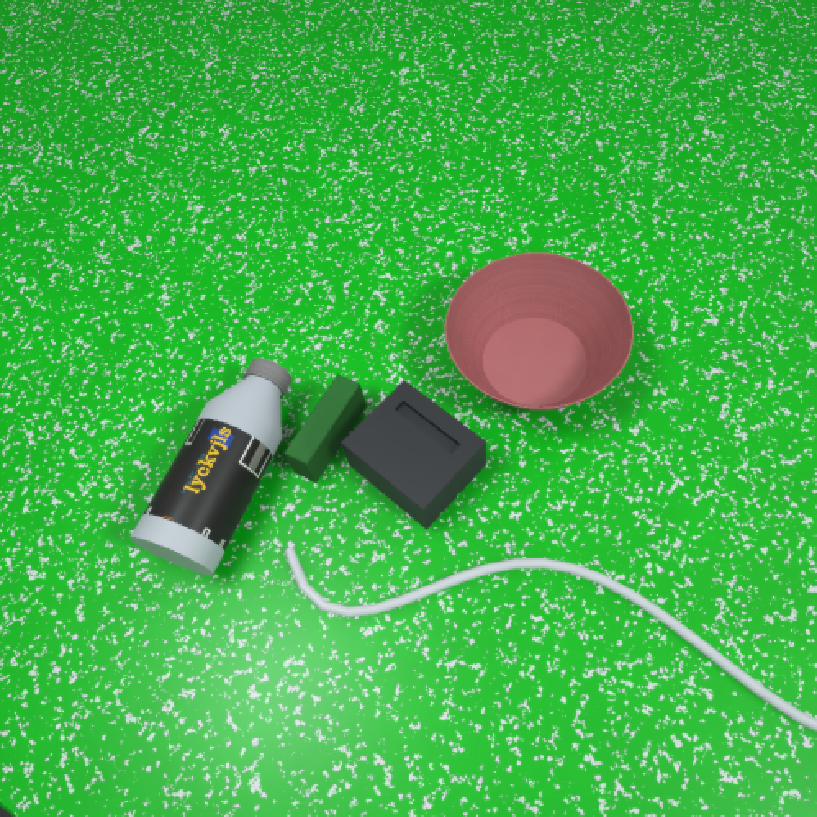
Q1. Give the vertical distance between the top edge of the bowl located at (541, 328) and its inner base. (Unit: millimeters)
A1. 43

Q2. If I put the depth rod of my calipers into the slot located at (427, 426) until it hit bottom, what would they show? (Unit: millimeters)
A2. 5

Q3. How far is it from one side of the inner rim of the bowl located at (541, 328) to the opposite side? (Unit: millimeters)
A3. 123

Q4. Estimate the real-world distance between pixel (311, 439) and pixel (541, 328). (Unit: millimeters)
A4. 187

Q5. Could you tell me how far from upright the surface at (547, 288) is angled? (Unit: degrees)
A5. 31

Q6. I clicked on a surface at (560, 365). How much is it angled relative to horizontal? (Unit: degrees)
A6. 0

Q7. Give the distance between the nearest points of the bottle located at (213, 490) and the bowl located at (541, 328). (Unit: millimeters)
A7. 109

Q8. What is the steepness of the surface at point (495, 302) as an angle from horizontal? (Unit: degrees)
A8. 59

